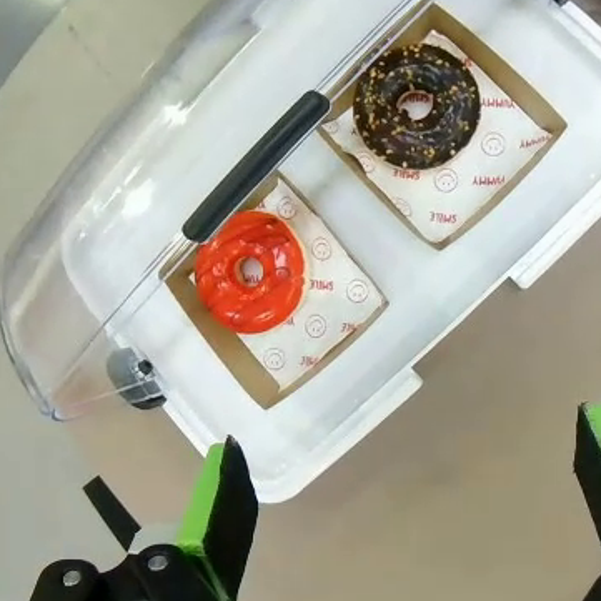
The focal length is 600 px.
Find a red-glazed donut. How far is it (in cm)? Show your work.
Location: (247, 307)
Edge pixels: (213, 314), (294, 233)
Apparent size = sqrt((294 - 213)^2 + (314 - 233)^2) = 115 px
Real size: about 8.9 cm
Distance from the camera = focal length * real size / apparent size = 600 * 8.9 / 115 = 46.4 cm
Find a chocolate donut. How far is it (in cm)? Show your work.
Location: (413, 144)
Edge pixels: (372, 151), (462, 62)
Apparent size = sqrt((462 - 372)^2 + (151 - 62)^2) = 127 px
Real size: about 9.3 cm
Distance from the camera = focal length * real size / apparent size = 600 * 9.3 / 127 = 43.9 cm
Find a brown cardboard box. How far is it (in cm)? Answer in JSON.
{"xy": [443, 22], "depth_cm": 42.4}
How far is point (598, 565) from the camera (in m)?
0.424
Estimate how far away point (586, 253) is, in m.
0.429
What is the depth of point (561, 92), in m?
0.419
